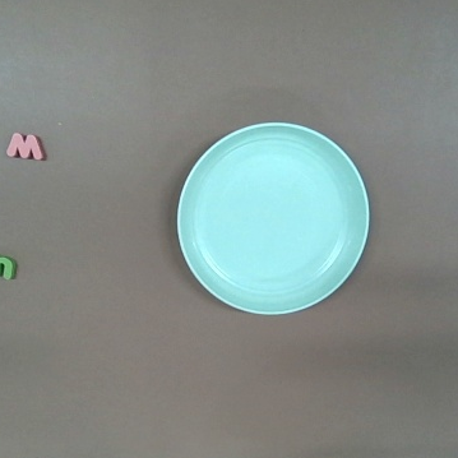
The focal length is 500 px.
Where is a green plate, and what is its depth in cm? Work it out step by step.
Position in the image: (273, 218)
Edges: (176, 218), (369, 218)
Size in pixels = 369 - 176 = 193 px
Actual size: about 19.9 cm
Distance from the camera = focal length * actual size / size in pixels = 500 * 19.9 / 193 = 51.6 cm
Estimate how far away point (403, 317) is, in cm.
56.1
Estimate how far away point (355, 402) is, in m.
0.59
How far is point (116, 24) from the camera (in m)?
0.48
